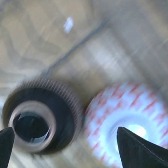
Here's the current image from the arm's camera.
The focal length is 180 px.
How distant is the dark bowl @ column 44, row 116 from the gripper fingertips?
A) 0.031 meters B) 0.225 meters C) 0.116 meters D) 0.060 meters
D)
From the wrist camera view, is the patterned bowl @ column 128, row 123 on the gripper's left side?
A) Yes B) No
B)
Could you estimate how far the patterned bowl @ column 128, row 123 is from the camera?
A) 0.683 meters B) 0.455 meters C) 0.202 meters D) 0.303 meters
C)
